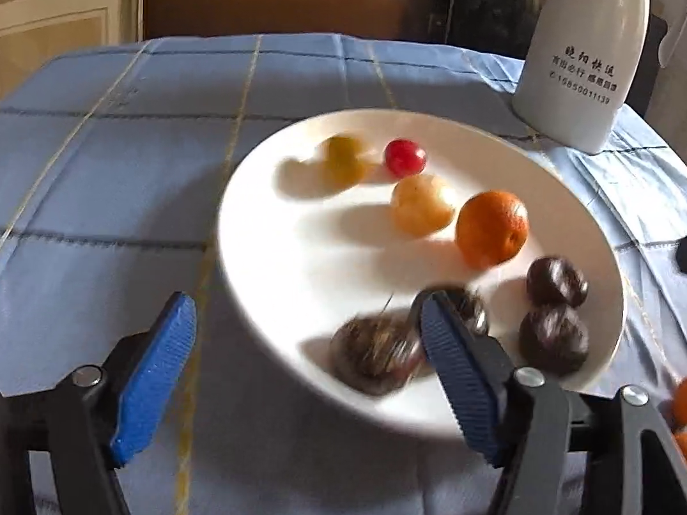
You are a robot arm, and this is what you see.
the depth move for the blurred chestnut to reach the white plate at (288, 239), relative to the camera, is farther
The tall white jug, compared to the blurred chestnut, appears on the right side in the image.
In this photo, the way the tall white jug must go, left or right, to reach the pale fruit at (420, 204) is left.
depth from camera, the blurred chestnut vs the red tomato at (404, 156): closer
